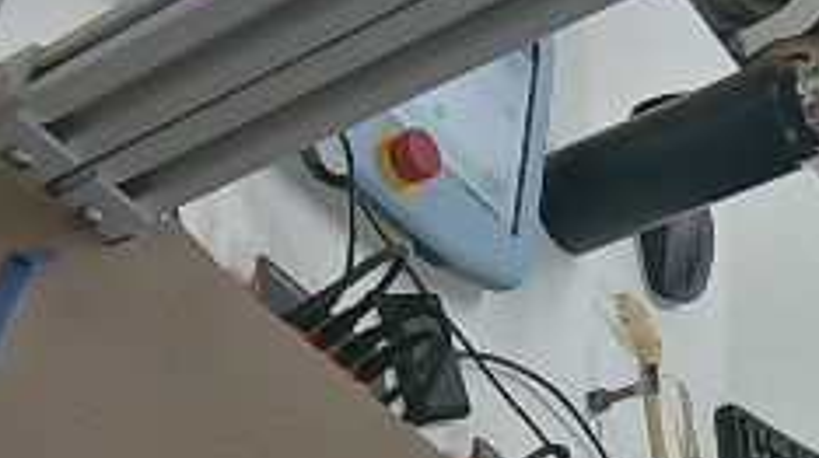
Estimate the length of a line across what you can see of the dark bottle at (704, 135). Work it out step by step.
Physical size: about 6.5 cm
Edge pixels: (688, 95), (728, 192)
Apparent size = sqrt((728 - 688)^2 + (192 - 95)^2) = 105 px
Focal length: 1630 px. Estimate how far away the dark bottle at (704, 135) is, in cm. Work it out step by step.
Depth = focal length * physical size / apparent size = 1630 * 6.5 / 105 = 100.9 cm
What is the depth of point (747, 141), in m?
0.991
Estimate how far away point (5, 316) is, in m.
0.531
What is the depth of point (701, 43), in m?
1.368
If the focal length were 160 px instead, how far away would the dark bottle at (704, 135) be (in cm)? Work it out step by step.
Depth = focal length * physical size / apparent size = 160 * 6.5 / 105 = 9.9 cm
